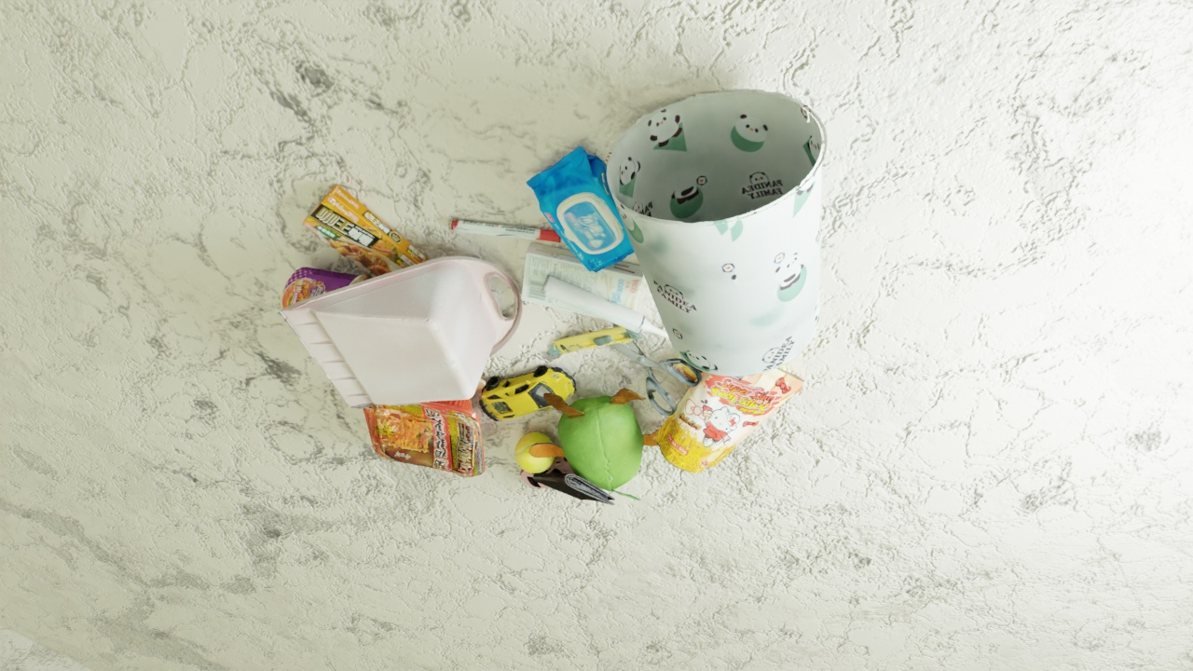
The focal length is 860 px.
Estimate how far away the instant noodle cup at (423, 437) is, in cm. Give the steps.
Edge pixels: (371, 442), (481, 436)
Physical size across the line of sight ≈ 17.1 cm
Size in the image = √((481 - 371)² + (442 - 436)²) = 110 px
Distance from the camera = focal length · physical size / size in the image = 860 · 17.1 / 110 = 133.7 cm
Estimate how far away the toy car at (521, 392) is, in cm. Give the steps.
Edge pixels: (478, 403), (574, 380)
Physical size across the line of sight ≈ 15.0 cm
Size in the image = √((574 - 478)² + (403 - 380)²) = 99 px
Distance from the camera = focal length · physical size / size in the image = 860 · 15.0 / 99 = 130.3 cm
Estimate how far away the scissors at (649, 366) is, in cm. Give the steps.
Edge pixels: (607, 344), (676, 402)
Physical size across the line of sight ≈ 12.4 cm
Size in the image = √((676 - 607)² + (402 - 344)²) = 90 px
Distance from the camera = focal length · physical size / size in the image = 860 · 12.4 / 90 = 118.5 cm
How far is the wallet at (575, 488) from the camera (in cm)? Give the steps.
Edge pixels: (528, 476), (613, 501)
Physical size across the line of sight ≈ 14.0 cm
Size in the image = √((613 - 528)² + (501 - 476)²) = 89 px
Distance from the camera = focal length · physical size / size in the image = 860 · 14.0 / 89 = 135.3 cm
